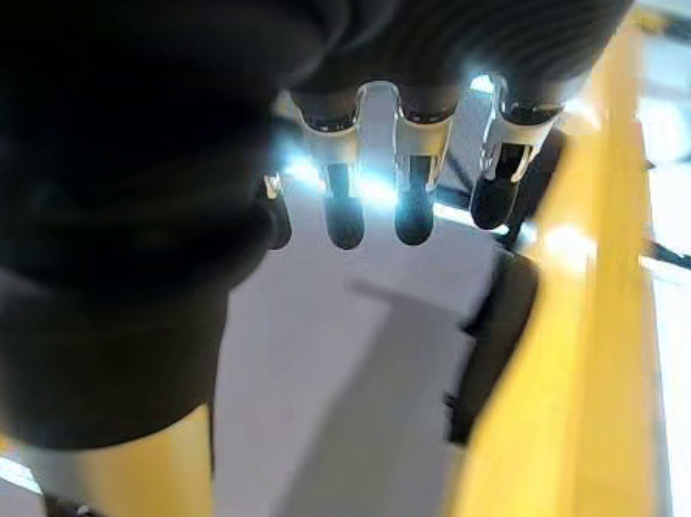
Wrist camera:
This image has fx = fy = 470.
(1) The surface at column 525, row 472 and the surface at column 177, row 419: which is further from the camera?
Solution: the surface at column 525, row 472
(2) The surface at column 235, row 359 and the surface at column 154, row 249: which is further from the camera?
Solution: the surface at column 235, row 359
(3) The surface at column 129, row 489 and the surface at column 270, row 162: which is further from the camera?
Solution: the surface at column 129, row 489
